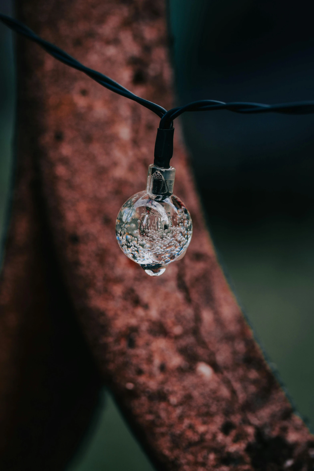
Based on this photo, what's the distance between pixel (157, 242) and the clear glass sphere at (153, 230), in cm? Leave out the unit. 0.4
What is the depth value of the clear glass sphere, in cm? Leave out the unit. 12.6
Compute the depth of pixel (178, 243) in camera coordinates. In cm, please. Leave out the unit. 12.9
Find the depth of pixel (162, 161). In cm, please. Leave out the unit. 12.4
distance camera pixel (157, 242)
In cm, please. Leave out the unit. 12.6
